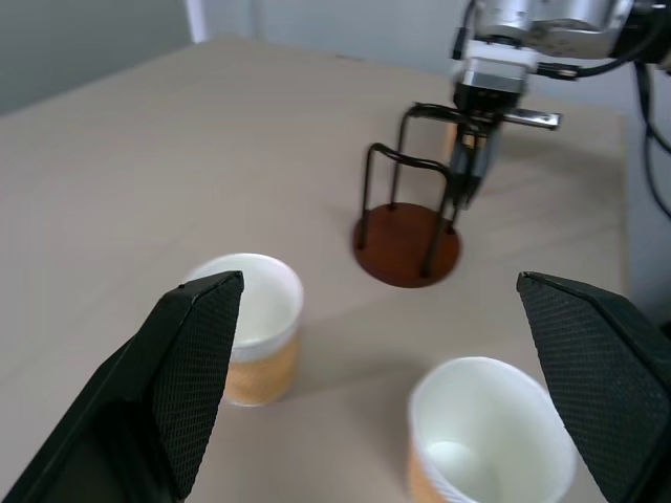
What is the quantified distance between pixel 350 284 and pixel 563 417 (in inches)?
10.48

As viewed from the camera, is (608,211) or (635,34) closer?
(635,34)

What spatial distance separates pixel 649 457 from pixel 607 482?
1.3 centimetres

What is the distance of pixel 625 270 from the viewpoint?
0.365 meters

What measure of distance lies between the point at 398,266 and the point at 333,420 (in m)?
0.141

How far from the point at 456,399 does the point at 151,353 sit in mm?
198

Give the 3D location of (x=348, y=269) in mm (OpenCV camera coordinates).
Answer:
(11, 14, 359)

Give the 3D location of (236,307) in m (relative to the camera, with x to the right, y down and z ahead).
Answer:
(-0.024, 0.013, 0.101)

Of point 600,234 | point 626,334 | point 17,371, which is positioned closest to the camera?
point 626,334

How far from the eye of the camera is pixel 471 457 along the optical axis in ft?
0.804

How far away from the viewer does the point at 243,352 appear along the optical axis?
217mm

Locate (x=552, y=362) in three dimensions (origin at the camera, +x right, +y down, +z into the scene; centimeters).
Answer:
(4.7, 2.3, 8.8)

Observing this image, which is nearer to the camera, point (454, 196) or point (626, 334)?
point (626, 334)

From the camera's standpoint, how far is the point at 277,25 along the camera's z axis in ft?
3.065

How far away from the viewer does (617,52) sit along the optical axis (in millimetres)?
334

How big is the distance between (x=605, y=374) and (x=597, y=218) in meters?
0.412

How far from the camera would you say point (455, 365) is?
208 millimetres

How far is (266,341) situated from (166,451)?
0.155 meters

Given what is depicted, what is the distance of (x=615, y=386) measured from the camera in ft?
0.224

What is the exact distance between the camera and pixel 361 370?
292 mm

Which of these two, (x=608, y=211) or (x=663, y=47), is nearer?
(x=663, y=47)

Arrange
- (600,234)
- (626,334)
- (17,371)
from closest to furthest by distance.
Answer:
(626,334) → (17,371) → (600,234)

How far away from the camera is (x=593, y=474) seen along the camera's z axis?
2.91 inches
